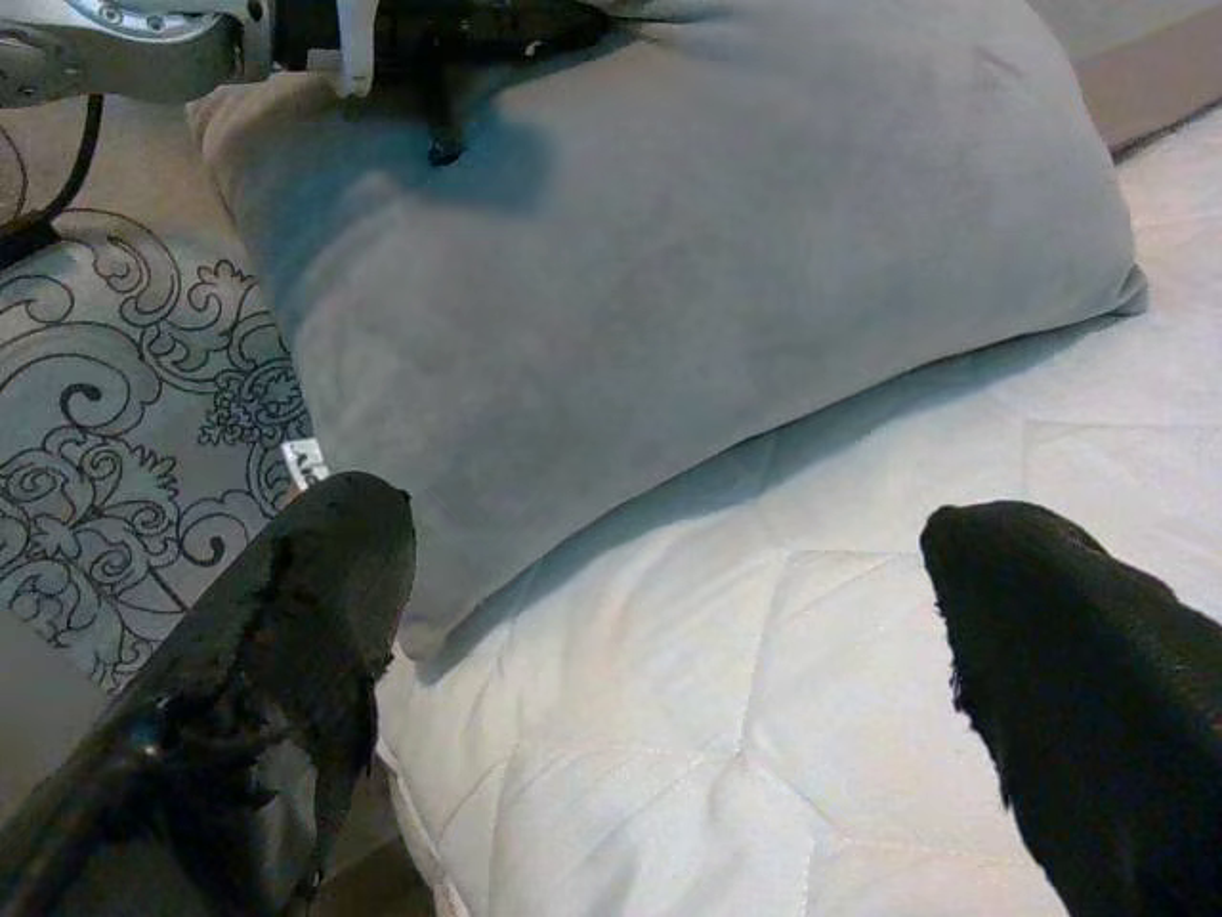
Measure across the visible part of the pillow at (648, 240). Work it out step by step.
True size ≈ 35.3 cm
Opposite edges: (302, 383), (1070, 67)
Size in the image = √((1070 − 302)² + (383 − 67)²) = 830 px
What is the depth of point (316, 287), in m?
0.297
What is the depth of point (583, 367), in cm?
28.3
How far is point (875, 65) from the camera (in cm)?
31.8
